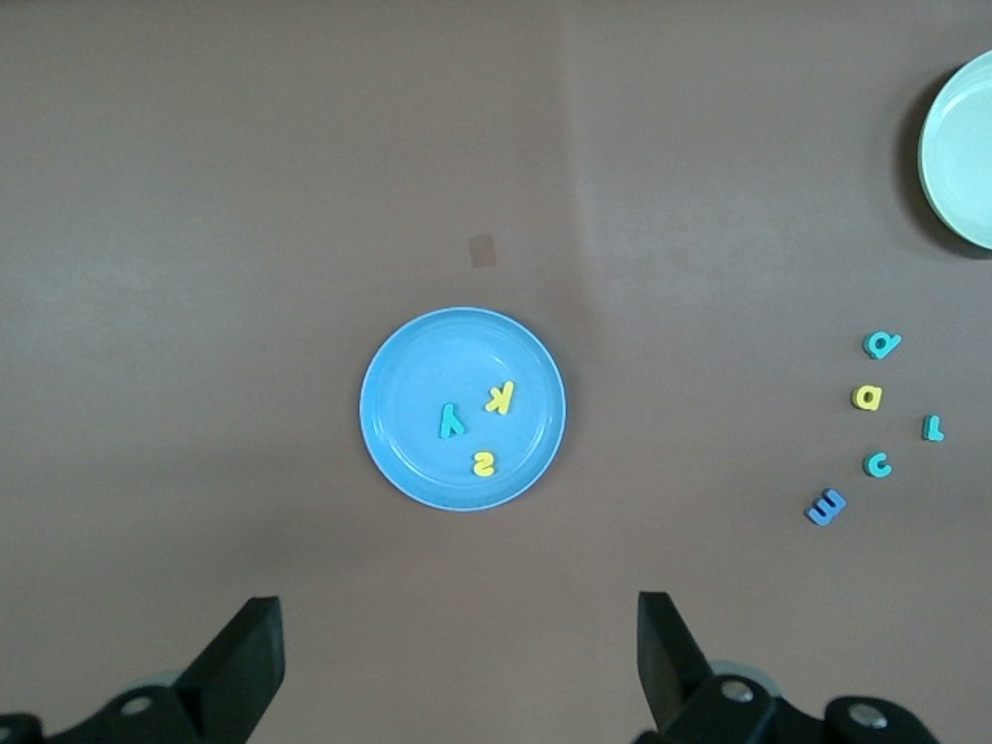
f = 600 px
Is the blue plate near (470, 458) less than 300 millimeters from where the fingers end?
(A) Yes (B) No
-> B
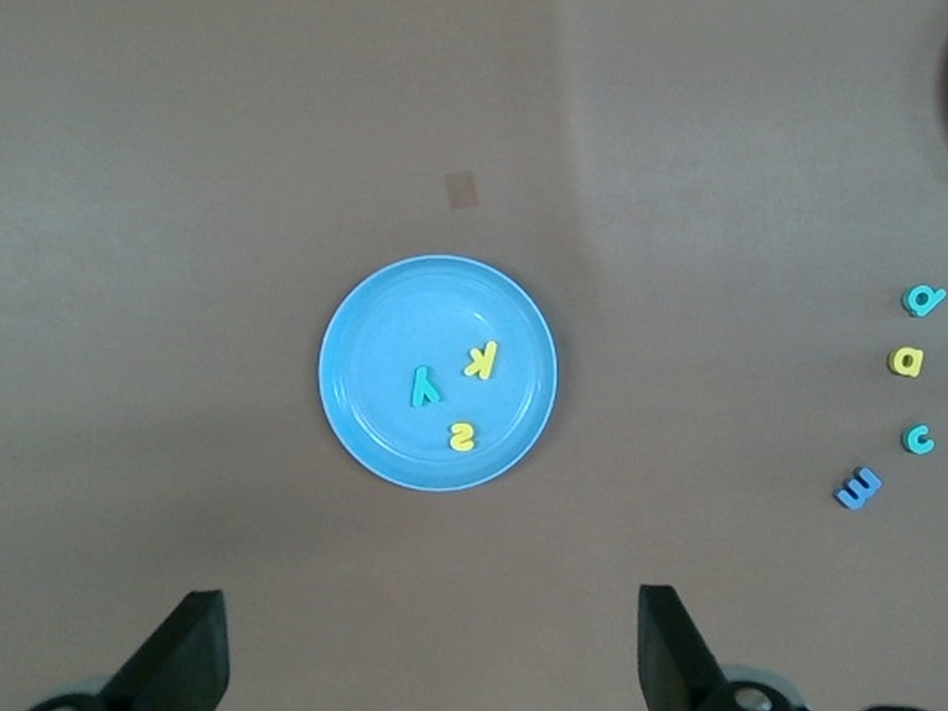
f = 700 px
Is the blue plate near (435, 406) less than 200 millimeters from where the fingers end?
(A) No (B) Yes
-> A
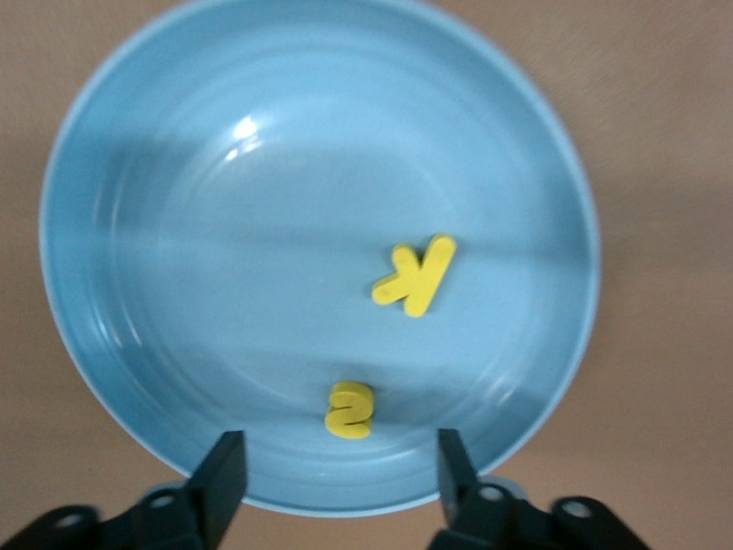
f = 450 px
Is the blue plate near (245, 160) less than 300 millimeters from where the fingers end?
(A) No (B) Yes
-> B
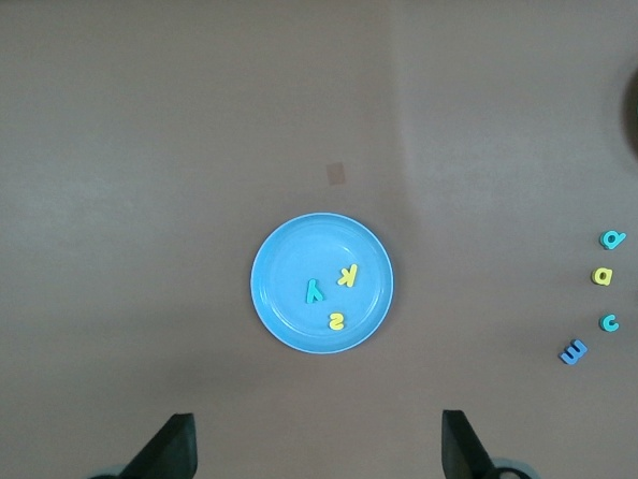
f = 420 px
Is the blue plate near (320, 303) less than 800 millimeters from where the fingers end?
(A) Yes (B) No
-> A
